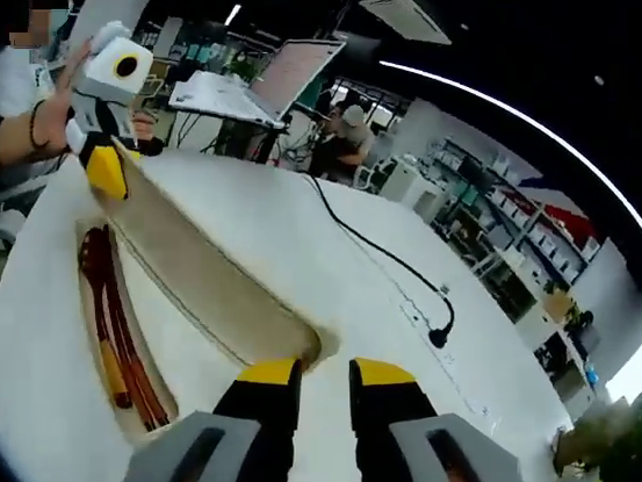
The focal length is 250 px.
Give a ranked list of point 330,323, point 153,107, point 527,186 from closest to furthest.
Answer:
point 330,323, point 153,107, point 527,186

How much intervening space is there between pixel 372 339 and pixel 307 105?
1676 millimetres

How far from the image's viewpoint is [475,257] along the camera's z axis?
378.0cm

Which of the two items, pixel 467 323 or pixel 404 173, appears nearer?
pixel 467 323

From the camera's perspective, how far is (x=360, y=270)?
425 mm

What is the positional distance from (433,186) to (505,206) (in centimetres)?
181.8

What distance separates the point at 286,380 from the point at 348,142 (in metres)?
2.166

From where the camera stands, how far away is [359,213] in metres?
0.650

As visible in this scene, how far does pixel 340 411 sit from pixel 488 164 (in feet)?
17.130

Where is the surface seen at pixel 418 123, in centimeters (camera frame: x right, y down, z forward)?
(221.8, -271.7, 485.4)

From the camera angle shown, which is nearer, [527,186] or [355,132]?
[355,132]

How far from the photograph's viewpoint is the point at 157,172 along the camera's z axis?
0.349 meters

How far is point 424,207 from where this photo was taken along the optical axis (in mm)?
3528

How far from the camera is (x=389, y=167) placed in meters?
3.318

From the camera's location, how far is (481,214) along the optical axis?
3.991 meters

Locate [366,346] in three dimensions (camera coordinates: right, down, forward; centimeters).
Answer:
(5.7, 13.3, 28.5)

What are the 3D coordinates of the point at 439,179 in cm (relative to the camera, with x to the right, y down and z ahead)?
(239.2, -126.8, 445.5)

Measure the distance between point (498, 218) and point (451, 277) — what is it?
4289 millimetres

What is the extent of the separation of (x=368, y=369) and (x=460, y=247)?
15.510ft

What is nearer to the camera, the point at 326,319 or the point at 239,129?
the point at 326,319

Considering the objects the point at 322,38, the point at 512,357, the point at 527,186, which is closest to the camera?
the point at 512,357

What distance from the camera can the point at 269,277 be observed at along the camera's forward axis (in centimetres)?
30.3

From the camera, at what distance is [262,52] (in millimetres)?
3683
